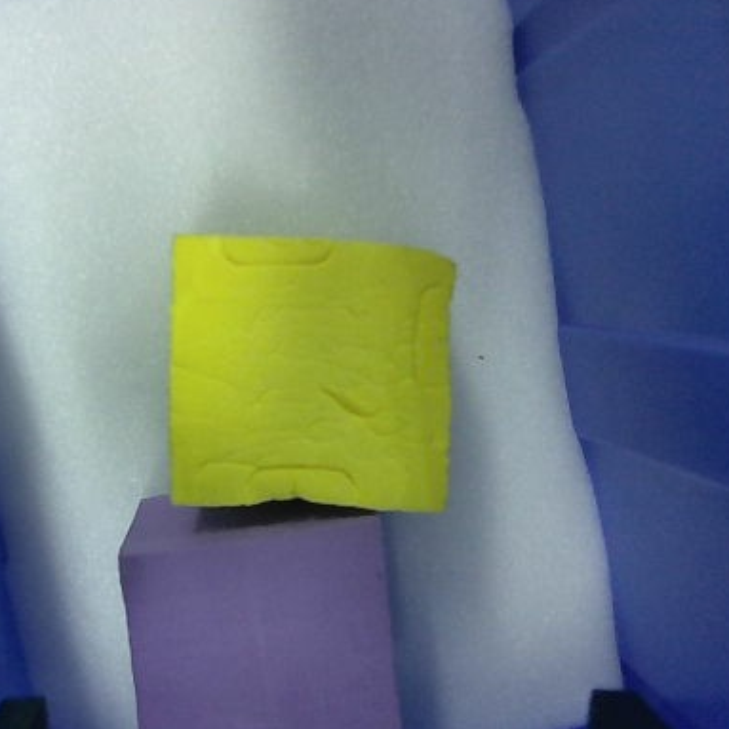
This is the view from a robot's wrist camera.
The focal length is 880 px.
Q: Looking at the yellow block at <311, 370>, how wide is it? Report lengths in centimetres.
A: Just about 6.0 centimetres.
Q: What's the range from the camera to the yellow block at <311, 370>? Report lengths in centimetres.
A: 18.6 centimetres from the camera.
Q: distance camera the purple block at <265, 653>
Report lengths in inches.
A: Roughly 7.5 inches.
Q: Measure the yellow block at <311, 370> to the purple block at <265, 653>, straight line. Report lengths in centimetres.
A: The distance is about 6.2 centimetres.
